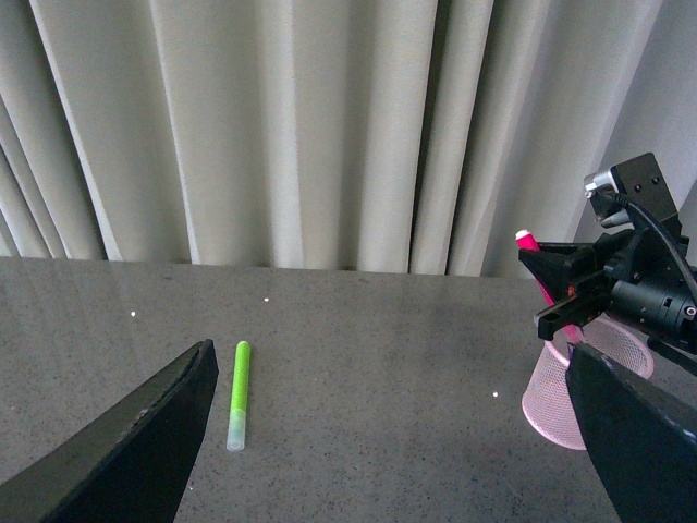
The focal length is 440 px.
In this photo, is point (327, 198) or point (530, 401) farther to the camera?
point (327, 198)

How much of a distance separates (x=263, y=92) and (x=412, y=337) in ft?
1.203

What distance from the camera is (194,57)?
511 millimetres

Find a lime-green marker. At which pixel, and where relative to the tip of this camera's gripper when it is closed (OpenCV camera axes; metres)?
(236, 396), offset (-0.120, 0.106, 0.329)

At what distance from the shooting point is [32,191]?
594 mm

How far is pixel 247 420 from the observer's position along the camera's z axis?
42.0 centimetres

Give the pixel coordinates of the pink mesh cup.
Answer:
[553, 409]

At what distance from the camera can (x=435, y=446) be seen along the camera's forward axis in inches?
15.94

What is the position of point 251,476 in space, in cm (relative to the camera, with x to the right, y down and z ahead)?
(-8.3, 17.8, 36.9)

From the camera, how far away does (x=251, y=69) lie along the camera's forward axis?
0.548 metres

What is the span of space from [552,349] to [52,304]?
0.599m

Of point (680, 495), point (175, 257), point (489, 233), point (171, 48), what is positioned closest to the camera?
point (680, 495)

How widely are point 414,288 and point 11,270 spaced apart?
59.0 centimetres

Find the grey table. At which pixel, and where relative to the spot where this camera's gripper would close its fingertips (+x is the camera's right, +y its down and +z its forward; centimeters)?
(381, 359), offset (2.9, 8.4, 40.1)

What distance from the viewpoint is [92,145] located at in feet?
1.801

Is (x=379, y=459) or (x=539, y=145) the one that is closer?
(x=379, y=459)

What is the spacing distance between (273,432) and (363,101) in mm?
410

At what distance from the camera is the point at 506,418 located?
0.436 m

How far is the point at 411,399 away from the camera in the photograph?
1.487ft

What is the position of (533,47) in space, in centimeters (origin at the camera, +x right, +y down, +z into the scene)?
(20.9, -25.0, 48.8)

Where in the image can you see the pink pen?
[527,243]
